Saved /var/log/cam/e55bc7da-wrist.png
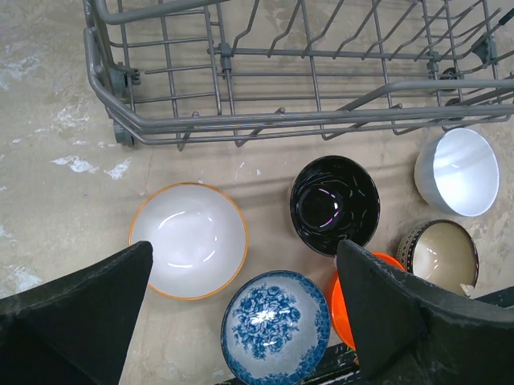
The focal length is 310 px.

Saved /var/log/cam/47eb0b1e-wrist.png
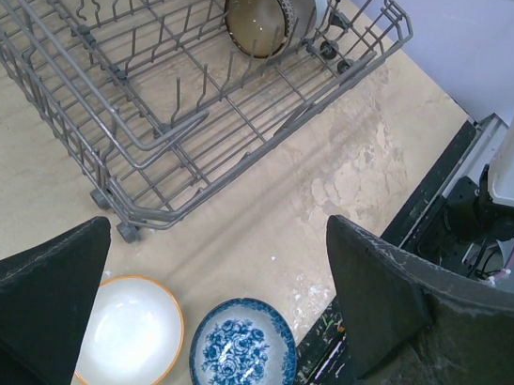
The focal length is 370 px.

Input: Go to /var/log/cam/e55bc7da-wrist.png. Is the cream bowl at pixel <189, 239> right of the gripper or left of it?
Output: Left.
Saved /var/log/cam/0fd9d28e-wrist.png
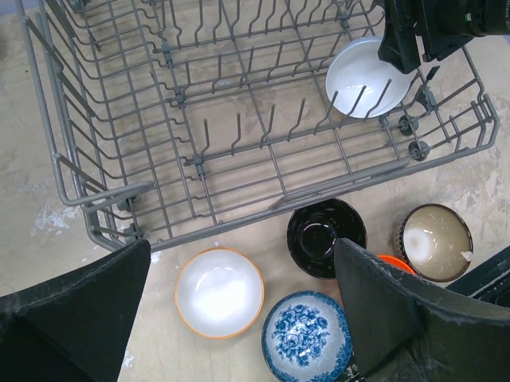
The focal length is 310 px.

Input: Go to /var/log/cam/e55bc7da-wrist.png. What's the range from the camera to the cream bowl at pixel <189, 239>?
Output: 33.2 cm.
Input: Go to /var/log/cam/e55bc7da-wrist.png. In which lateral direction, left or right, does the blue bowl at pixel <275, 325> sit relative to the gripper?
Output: Right.
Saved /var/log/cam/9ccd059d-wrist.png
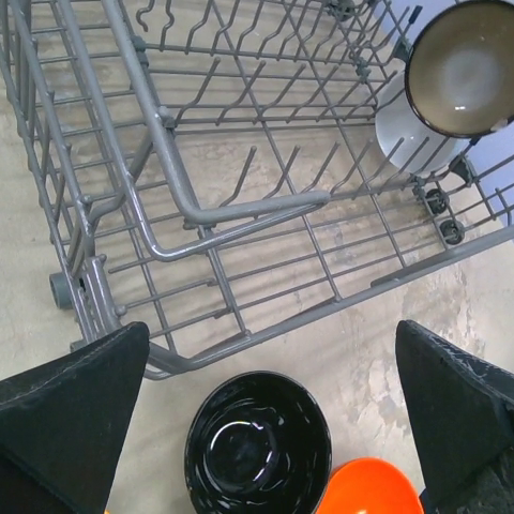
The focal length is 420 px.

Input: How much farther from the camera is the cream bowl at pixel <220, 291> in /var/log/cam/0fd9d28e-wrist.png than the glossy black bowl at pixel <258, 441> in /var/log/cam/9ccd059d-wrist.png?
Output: 9.6 cm.
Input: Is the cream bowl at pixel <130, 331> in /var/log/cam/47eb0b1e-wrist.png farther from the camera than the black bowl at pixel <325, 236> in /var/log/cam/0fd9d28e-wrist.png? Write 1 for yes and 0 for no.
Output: 0
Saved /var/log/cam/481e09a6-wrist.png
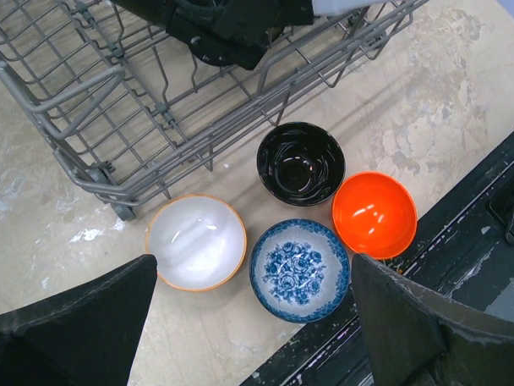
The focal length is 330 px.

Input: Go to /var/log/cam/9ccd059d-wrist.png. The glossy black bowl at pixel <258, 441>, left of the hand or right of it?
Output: Left.
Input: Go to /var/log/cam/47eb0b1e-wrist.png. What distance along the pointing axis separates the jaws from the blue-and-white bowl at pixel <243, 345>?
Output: 4.8 cm.
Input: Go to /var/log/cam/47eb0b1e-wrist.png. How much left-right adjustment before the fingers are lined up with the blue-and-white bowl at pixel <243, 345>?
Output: Right: 1.5 cm.
